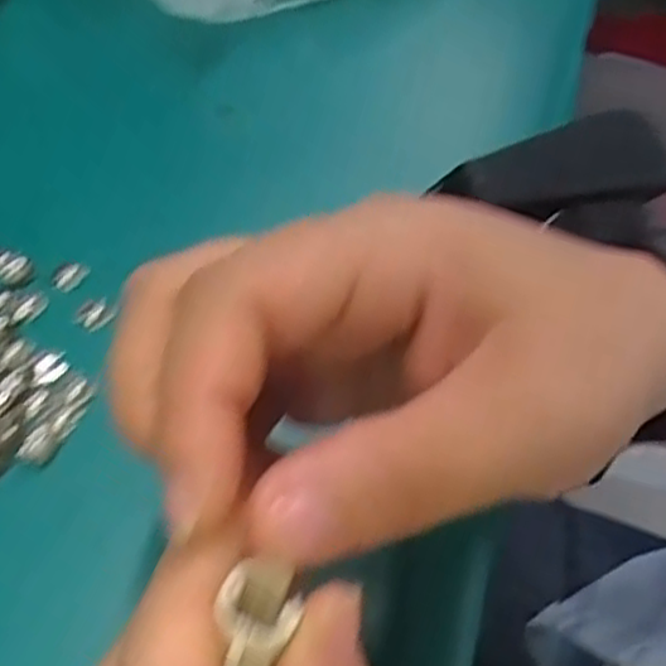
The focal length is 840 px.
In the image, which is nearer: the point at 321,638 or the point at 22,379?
the point at 321,638

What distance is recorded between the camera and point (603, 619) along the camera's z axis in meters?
0.322

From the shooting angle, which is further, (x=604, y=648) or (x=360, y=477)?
(x=604, y=648)

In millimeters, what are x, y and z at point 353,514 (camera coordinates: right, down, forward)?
(4, 31, 145)

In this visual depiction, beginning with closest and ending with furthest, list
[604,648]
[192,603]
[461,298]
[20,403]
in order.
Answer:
[192,603]
[461,298]
[20,403]
[604,648]

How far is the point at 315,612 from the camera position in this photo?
14.2 cm

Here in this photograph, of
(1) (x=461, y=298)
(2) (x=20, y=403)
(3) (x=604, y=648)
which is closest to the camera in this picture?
(1) (x=461, y=298)

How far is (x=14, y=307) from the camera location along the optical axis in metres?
0.259

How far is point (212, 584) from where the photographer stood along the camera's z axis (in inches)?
5.34

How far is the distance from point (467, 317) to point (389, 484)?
0.117 ft

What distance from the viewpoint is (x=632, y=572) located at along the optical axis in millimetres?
362

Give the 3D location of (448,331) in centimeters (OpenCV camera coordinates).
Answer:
(2.2, 0.0, 15.9)

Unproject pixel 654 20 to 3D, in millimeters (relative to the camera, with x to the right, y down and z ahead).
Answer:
(351, -341, 910)

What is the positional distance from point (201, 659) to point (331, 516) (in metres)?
0.031

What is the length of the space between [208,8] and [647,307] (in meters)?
0.219

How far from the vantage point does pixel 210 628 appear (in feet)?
0.434

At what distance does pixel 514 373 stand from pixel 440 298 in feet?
0.064

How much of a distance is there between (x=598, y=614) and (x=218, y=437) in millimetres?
248

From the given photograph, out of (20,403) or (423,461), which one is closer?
(423,461)

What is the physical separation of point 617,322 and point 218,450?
9.7cm

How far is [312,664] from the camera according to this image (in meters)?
0.138

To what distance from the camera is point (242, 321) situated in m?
0.141

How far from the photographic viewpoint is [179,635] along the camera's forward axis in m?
0.130
